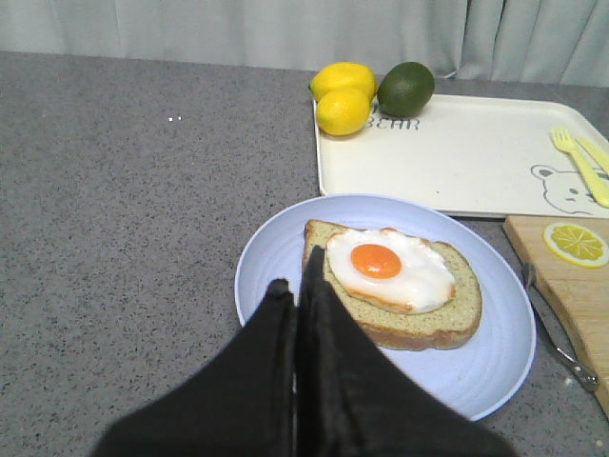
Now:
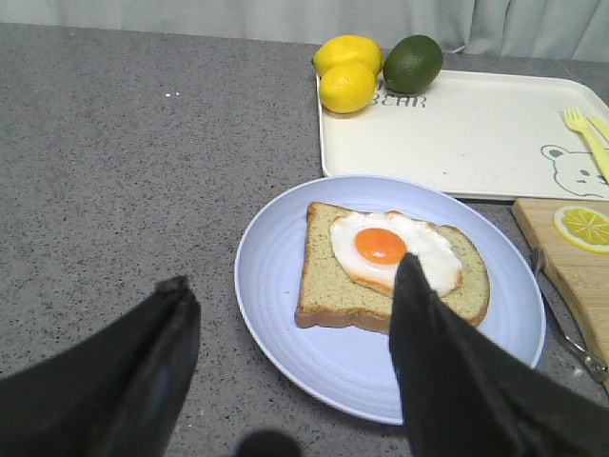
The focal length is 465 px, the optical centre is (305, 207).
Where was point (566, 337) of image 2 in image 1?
[557, 348]
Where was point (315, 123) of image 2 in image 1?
[312, 145]
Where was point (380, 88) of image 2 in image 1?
[374, 111]
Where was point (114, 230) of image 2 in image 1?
[118, 248]
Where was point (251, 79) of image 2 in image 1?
[251, 104]
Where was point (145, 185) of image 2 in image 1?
[148, 204]
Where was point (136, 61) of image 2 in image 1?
[140, 87]
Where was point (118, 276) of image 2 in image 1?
[121, 291]
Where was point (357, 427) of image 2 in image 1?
hidden
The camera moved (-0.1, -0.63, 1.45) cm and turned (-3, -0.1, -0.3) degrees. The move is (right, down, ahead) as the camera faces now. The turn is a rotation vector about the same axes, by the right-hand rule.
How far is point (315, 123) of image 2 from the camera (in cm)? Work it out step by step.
Match in image 1: (312, 145)
Lens distortion: small
With the camera's turn undone = (312, 145) rotated by (3, 0.1, 0.3) degrees = (313, 120)
Shift in y = 120 - 123 = -3 px, too small to triangulate
Depth by eye ≈ 54.5 cm
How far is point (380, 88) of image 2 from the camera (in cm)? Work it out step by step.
Match in image 1: (374, 111)
Lens distortion: small
With the camera's turn undone = (374, 111) rotated by (3, 0.1, 0.3) degrees = (376, 86)
Shift in x = 376 - 380 = -4 px, too small to triangulate
Depth by eye ≈ 62.1 cm
